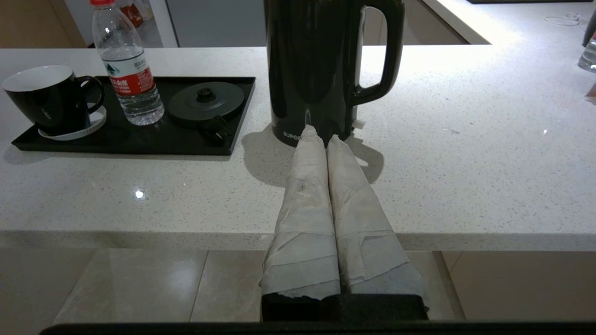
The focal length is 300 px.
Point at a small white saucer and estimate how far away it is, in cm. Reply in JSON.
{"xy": [98, 117], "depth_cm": 51.7}
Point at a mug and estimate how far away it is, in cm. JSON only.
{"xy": [44, 89], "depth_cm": 41.9}
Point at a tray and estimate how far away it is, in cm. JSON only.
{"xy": [160, 138], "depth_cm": 48.9}
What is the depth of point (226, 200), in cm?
39.0
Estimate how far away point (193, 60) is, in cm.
72.5
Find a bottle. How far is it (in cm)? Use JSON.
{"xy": [118, 45], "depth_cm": 43.0}
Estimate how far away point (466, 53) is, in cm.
72.6
